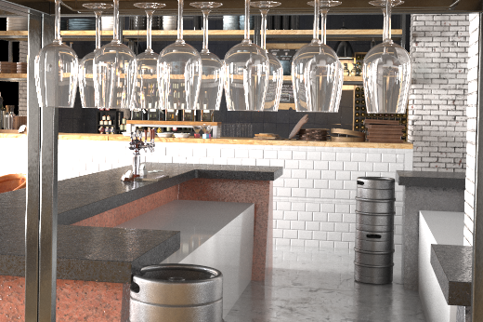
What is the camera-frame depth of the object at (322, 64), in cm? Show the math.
Edge pixels: (324, 0), (323, 111)
Actual size parallel to the image plane ≈ 27.3 cm
Size in the image = √((324 - 323)² + (111 - 0)²) = 111 px
Focal length ≈ 820 px
Depth = focal length · actual size / size in the image = 820 · 27.3 / 111 = 201.7 cm
